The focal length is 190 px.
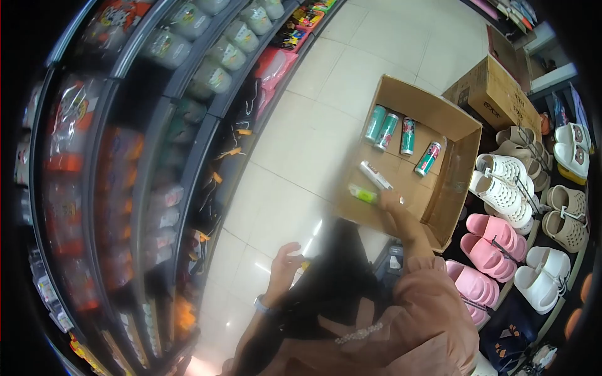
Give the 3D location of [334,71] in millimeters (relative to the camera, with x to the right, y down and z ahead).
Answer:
(206, -951, 1224)

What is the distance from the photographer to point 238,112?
3.511 feet

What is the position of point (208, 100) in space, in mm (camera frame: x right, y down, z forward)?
(-526, -517, 837)

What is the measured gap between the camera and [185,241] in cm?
112.2

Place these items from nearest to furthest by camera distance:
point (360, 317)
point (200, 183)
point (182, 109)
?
1. point (360, 317)
2. point (182, 109)
3. point (200, 183)

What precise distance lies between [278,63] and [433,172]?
111.4cm

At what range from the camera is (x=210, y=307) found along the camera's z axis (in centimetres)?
150.6

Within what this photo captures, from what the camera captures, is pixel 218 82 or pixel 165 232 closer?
pixel 218 82

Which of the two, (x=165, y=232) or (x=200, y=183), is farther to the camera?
(x=200, y=183)

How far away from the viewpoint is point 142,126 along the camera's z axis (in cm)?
54.2

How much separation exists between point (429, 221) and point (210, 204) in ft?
4.335

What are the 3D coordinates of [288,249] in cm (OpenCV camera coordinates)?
(-4.6, 12.7, 45.9)

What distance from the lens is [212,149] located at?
1.072 meters

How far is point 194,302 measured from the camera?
139.2 cm

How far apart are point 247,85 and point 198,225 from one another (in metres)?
1.011

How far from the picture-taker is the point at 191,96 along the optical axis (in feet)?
2.343

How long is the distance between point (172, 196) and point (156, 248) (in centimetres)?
34.2

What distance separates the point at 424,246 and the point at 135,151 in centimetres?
102.4

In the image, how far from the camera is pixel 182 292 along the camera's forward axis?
47.57 inches

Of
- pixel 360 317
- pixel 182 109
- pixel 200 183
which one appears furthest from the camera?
pixel 200 183

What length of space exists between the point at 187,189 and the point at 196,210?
297mm

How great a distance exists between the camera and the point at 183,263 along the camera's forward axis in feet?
3.855
